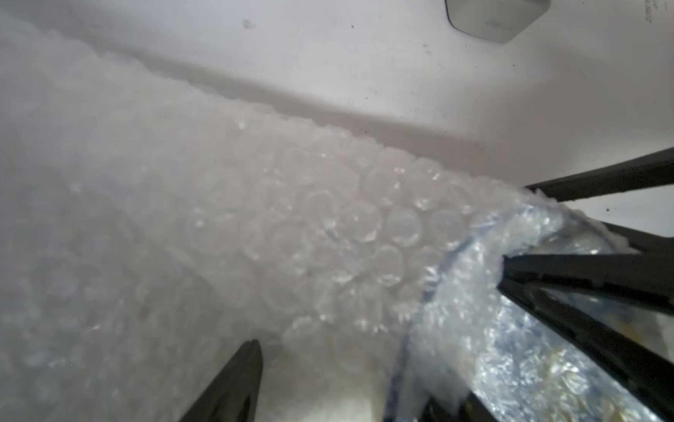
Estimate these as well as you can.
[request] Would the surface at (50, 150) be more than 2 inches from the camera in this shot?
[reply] yes
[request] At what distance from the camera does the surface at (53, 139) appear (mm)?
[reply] 79 millimeters
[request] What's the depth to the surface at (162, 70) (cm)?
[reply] 9.0 centimeters
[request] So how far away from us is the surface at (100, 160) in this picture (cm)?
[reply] 8.3 centimeters
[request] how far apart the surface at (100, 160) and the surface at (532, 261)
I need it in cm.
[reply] 15.0 centimeters
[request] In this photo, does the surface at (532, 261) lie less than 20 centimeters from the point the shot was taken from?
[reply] yes
